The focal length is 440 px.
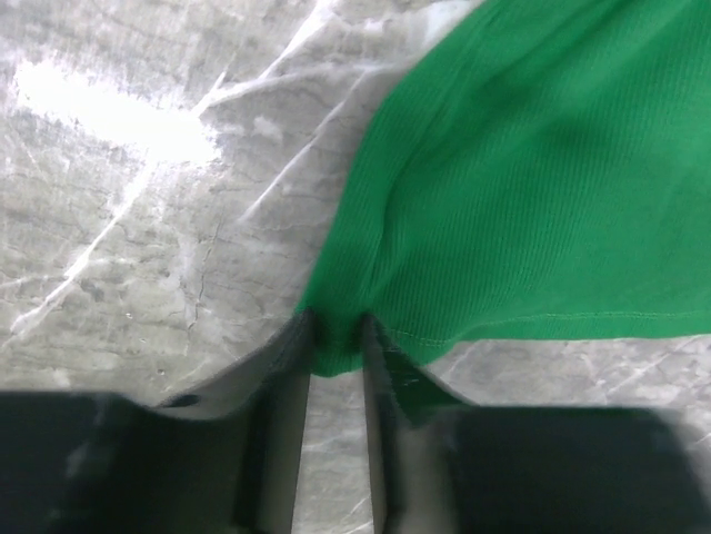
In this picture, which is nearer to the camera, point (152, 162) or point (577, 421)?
point (577, 421)

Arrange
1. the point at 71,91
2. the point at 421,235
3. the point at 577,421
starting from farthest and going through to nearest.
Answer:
the point at 421,235 → the point at 71,91 → the point at 577,421

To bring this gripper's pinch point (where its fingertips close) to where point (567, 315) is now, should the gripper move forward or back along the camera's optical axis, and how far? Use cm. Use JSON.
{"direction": "forward", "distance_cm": 2.0}

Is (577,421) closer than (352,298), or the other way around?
(577,421)

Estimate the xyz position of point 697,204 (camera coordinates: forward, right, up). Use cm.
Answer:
(14.9, 11.9, 2.3)

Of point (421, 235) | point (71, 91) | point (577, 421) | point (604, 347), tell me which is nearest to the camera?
point (577, 421)

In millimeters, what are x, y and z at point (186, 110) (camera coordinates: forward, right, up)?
(121, -47, 44)

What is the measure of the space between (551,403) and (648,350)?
1.91 inches

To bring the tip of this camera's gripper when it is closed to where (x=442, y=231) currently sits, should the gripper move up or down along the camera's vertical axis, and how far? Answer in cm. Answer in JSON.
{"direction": "up", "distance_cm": 3.0}

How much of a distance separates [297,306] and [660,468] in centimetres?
13.3

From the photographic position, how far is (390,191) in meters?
0.137

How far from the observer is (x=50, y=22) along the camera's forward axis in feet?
0.351

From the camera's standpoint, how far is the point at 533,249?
14.6cm

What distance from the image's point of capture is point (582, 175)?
0.136 meters

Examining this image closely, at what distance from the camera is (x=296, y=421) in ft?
0.340

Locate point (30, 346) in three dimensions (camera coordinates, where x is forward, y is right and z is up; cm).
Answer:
(14.9, -11.2, -2.7)

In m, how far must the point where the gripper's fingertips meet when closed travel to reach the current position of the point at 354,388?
0.044

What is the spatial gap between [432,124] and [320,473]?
6.33 inches

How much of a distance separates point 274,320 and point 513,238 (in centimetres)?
8.8

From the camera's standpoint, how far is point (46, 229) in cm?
13.1

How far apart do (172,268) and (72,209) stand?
0.033m

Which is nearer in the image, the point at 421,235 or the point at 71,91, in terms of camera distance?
the point at 71,91

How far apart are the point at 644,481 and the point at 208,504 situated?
0.047 m

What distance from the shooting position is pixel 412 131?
12.9 centimetres

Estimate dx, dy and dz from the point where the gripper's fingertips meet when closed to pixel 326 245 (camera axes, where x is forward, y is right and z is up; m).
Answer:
(-0.005, -0.003, 0.026)

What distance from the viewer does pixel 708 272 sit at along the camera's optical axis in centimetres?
16.4

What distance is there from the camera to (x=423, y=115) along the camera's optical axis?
127 mm
